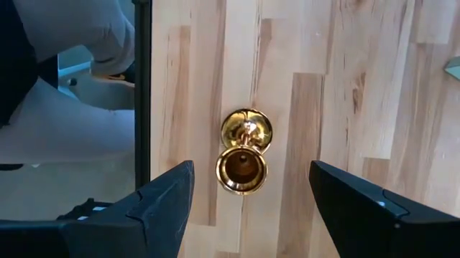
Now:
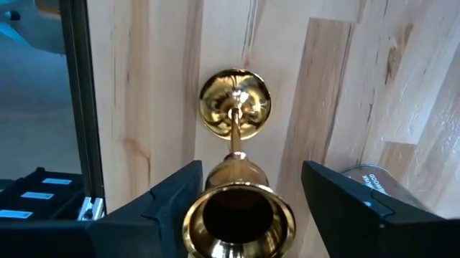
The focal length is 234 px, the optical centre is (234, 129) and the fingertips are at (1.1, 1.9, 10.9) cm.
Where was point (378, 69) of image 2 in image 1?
[347, 104]
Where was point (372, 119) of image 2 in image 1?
[350, 140]
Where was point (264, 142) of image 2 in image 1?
[269, 162]
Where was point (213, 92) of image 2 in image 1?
[230, 125]
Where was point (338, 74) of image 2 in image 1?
[318, 109]
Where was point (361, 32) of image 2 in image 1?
[330, 80]
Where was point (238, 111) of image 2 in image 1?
[248, 135]
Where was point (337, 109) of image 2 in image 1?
[321, 134]
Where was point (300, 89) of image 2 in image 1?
[293, 121]
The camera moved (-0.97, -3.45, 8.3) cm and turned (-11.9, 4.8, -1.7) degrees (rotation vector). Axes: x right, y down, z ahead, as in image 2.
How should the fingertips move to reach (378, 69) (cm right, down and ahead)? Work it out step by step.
Match in image 1: (347, 104)
Lens distortion: small
Without the rotation = (347, 104) rotated by (11.9, -4.8, 1.7) degrees = (329, 58)
Parallax in x = 329 - 378 = -49 px
Pixels from centre = 329 - 234 = 95 px
Depth = (focal length * move right - pixels from centre * move ahead) / parallax = (234 * (-0.97) - 95 * 8.3) / (-49) = (-226.98 - 788.5) / (-49) = -1015.48 / (-49) = 20.7 cm
Right of the camera ≈ 12.9 cm
Down from the camera ≈ -5.4 cm
From the fingertips = (right, down, depth) - fingertips = (12.9, -5.4, 20.7) - (1.1, 1.9, 10.9) = (11.8, -7.3, 9.8) cm
Would closing now pinch that exact spot? no
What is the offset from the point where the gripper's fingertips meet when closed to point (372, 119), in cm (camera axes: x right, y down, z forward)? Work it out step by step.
Match in image 1: (350, 140)
Lens distortion: small
Without the rotation = (350, 140) rotated by (11.9, -4.8, 1.7) degrees = (328, 95)
Parallax in x = 328 - 372 = -44 px
Pixels from centre = 328 - 234 = 94 px
Depth = (focal length * move right - pixels from centre * move ahead) / parallax = (234 * (-0.97) - 94 * 8.3) / (-44) = (-226.98 - 780.2) / (-44) = -1007.18 / (-44) = 22.9 cm
Right of the camera = (x - centre x) * depth / focal length = (372 - 234) * 22.9 / 234 = 13.5 cm
Down from the camera = (y - centre y) * depth / focal length = (119 - 129) * 22.9 / 234 = -1.0 cm
From the fingertips = (right, down, depth) - fingertips = (13.5, -1.0, 22.9) - (1.1, 1.9, 10.9) = (12.4, -2.9, 12.0) cm
Would closing now pinch that exact spot? no
